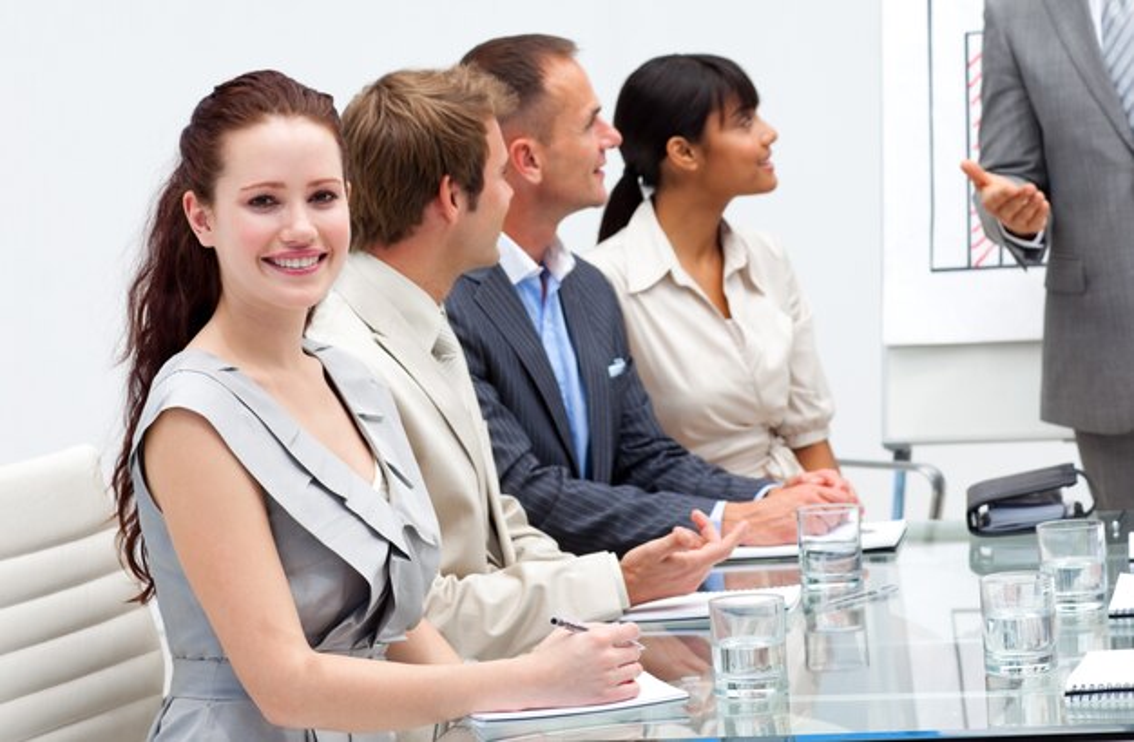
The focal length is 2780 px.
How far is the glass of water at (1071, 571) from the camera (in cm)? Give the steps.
Opposite edges: (1071, 519), (1071, 612)
Real size across the view ~ 10.5 cm
Size in pixels = 612 - 519 = 93 px
Depth = focal length * real size / size in pixels = 2780 * 10.5 / 93 = 313.9 cm
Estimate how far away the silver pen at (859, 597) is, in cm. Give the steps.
Opposite edges: (812, 608), (897, 589)
Real size across the view ~ 10.4 cm
Size in pixels = sqrt((897 - 812)**2 + (608 - 589)**2) = 87 px
Depth = focal length * real size / size in pixels = 2780 * 10.4 / 87 = 332.3 cm
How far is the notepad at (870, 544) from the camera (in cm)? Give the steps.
Opposite edges: (734, 549), (904, 535)
Real size across the view ~ 23.5 cm
Size in pixels = sqrt((904 - 734)**2 + (549 - 535)**2) = 171 px
Depth = focal length * real size / size in pixels = 2780 * 23.5 / 171 = 382.0 cm
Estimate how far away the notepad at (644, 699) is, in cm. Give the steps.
Opposite edges: (468, 721), (672, 685)
Real size across the view ~ 18.9 cm
Size in pixels = sqrt((672 - 468)**2 + (721 - 685)**2) = 207 px
Depth = focal length * real size / size in pixels = 2780 * 18.9 / 207 = 253.8 cm
